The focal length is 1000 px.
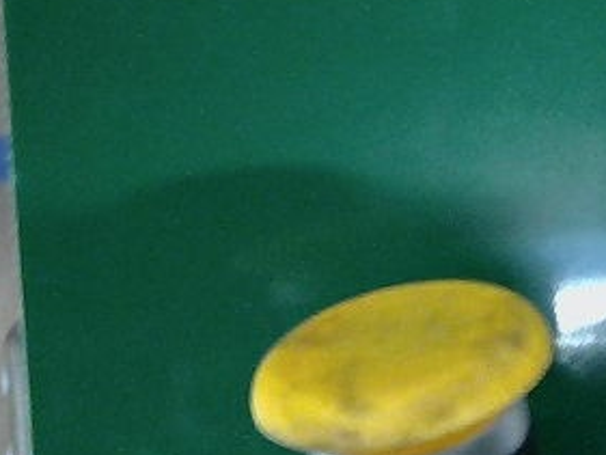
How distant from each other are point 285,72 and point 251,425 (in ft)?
0.191

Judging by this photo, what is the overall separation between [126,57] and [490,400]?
2.98 inches

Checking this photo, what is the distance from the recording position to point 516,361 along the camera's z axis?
0.136 m

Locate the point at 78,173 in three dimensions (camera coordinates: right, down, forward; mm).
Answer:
(-35, -9, 159)

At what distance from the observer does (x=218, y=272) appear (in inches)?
6.41

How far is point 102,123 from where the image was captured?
0.158 metres

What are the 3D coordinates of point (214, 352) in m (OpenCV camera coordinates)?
(-0.014, 0.020, 0.165)

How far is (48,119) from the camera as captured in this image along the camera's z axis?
0.157 meters

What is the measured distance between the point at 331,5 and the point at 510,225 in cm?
4.6

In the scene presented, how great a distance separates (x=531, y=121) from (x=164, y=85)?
5.9 centimetres

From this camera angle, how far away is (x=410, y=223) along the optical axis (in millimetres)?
162

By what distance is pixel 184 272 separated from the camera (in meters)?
0.163

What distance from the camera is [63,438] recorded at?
0.167m

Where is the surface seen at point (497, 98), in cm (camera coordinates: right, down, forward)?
(3.1, -2.1, 15.9)

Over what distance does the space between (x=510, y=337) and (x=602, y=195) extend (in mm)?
39

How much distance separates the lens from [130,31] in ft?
0.510

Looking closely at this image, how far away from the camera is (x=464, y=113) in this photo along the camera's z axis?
0.522ft

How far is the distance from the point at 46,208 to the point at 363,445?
0.063m

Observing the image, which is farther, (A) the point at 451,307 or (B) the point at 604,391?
(B) the point at 604,391
